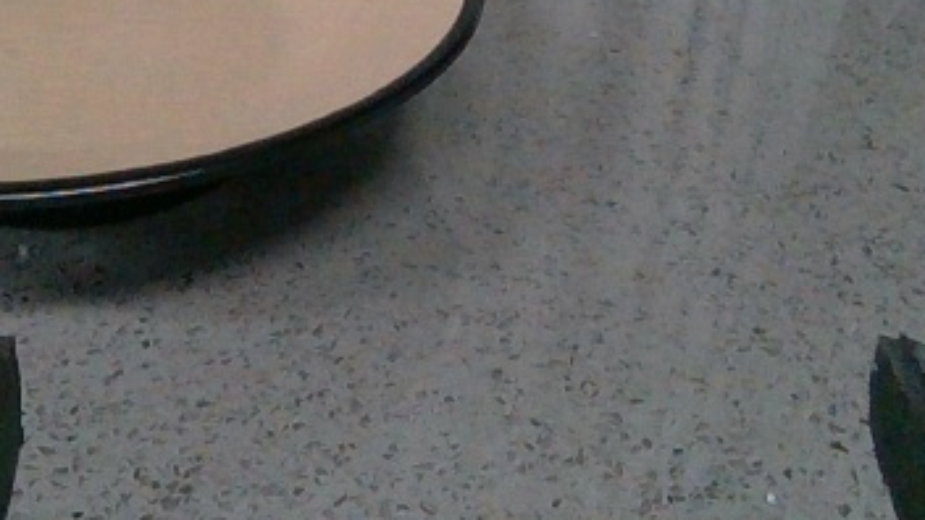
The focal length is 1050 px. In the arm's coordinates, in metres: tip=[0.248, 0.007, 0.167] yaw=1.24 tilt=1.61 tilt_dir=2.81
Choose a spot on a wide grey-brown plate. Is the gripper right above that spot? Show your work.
Wide grey-brown plate: pixel (51, 1)
Going straight down, the gripper lands: below the picture
Gap right in the picture ≈ -0.100 m
Gap up in the picture ≈ 0.233 m
Picture right, in the arm's axes = (cos(yaw), sin(yaw)) = (cos(1.24), sin(1.24)) = (0.325, 0.946)
Picture up, in the arm's axes = (-sin(yaw), cos(yaw)) = (-0.946, 0.325)
Move = gap right · picture right + gap up · picture up = -0.100 · (0.325, 0.946) + 0.233 · (-0.946, 0.325) = (-0.253, -0.019) m
New position = tip + move = (0.248, 0.007) + (-0.253, -0.019) = (-0.005, -0.012) m
Distance to move = √((-0.253)² + (-0.019)²) = 0.254 m
Lined up (within 0.02 m)? 0.254 ≥ 0.02, so no
